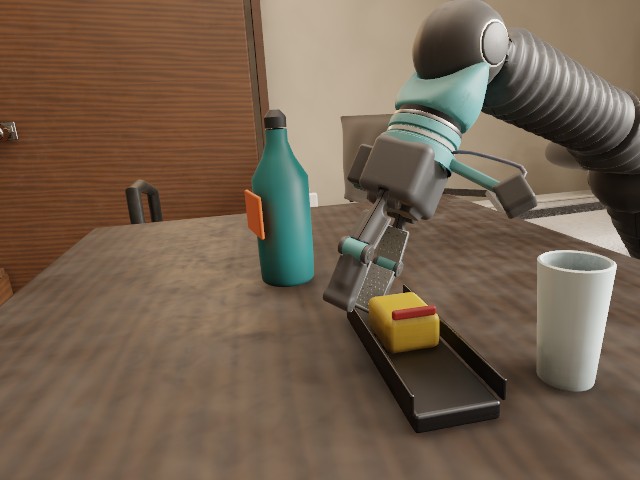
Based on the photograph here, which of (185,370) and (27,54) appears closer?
(185,370)

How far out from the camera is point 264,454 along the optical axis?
284 mm

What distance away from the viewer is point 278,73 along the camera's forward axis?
227.2 cm

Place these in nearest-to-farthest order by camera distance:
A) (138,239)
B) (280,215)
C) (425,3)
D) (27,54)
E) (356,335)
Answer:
(356,335)
(280,215)
(138,239)
(27,54)
(425,3)

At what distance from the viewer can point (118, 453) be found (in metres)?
0.29

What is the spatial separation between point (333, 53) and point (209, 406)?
2234 millimetres

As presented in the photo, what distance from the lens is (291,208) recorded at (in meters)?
0.53

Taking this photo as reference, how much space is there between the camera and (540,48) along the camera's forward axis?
1.345ft

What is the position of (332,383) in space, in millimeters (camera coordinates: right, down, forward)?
(10, 111, 353)

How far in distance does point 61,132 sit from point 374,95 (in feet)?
4.95

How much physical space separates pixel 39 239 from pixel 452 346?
2290mm

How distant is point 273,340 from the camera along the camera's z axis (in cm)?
42.6

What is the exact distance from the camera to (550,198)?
2162mm

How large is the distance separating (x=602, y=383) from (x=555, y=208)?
4.783 ft

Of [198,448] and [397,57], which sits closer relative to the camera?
[198,448]

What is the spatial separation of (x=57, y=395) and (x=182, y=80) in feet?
6.50

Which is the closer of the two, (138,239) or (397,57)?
(138,239)

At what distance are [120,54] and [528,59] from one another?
2.05 meters

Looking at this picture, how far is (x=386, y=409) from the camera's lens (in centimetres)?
31.9

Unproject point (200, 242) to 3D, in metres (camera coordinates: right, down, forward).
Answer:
(-0.205, 0.004, 0.783)

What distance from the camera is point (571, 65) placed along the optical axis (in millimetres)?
442

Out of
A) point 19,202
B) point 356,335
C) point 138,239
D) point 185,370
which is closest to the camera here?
point 185,370

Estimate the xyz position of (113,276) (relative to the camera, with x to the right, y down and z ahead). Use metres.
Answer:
(-0.287, 0.051, 0.635)
